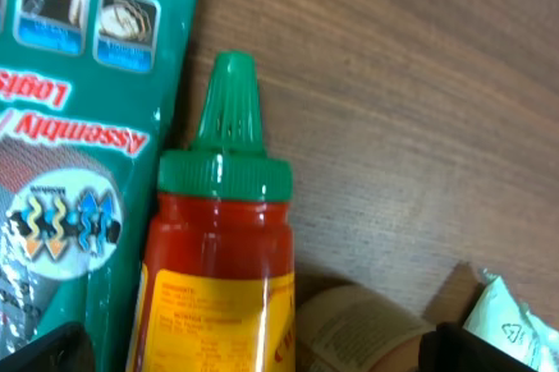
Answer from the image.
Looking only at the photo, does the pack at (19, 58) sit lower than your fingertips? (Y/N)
N
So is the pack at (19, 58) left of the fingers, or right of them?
Left
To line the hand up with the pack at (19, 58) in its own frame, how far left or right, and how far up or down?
2.3 in left / 2.3 in up
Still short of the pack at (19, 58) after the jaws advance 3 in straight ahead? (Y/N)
N
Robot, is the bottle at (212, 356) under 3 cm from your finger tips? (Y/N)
Y
